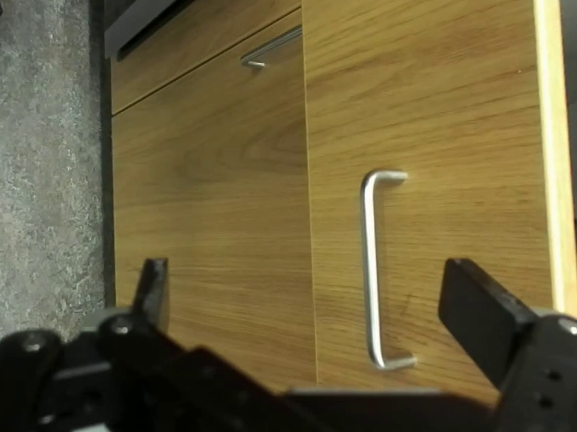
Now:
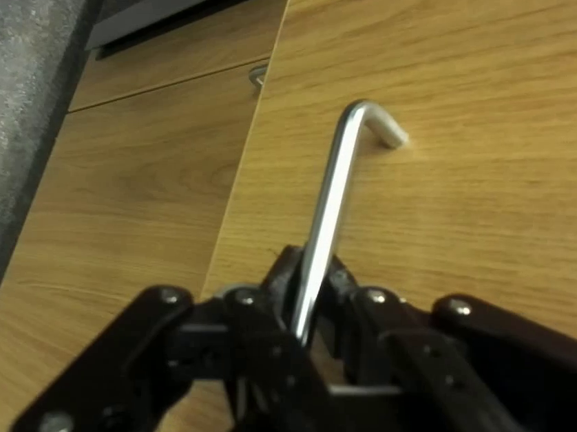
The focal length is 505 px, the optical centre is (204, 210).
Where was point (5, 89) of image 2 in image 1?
[56, 113]
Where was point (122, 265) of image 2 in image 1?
[199, 242]
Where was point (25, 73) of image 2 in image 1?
[66, 92]
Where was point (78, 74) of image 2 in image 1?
[108, 73]
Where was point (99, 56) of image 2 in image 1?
[119, 57]
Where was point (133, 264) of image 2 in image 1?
[206, 239]
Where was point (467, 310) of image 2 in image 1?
on the gripper
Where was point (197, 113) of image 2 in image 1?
[213, 98]
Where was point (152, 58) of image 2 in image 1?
[162, 51]
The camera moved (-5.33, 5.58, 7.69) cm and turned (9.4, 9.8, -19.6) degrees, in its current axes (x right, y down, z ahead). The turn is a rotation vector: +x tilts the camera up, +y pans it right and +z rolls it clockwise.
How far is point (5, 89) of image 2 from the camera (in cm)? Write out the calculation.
In image 1: (56, 113)
Lens distortion: small
With the camera's turn undone = (56, 113) rotated by (-9.4, -9.8, 19.6) degrees = (-7, 132)
Shift in y = 132 - 89 = 43 px
Pixels from centre = 132 - 210 = -78 px
Depth = (focal length · move down - pixels from centre · move ahead) / shift = (505 · 5.58 - (-78) · 7.69) / 43 = (2817.9 - (-599.82)) / 43 = 3417.72 / 43 = 79.5 cm
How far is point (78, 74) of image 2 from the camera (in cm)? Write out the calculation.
In image 1: (108, 73)
Lens distortion: small
With the camera's turn undone = (108, 73) rotated by (-9.4, -9.8, 19.6) degrees = (60, 115)
Shift in y = 115 - 74 = 41 px
Pixels from centre = 115 - 210 = -95 px
Depth = (focal length · move down - pixels from centre · move ahead) / shift = (505 · 5.58 - (-95) · 7.69) / 41 = (2817.9 - (-730.55)) / 41 = 3548.45 / 41 = 86.5 cm
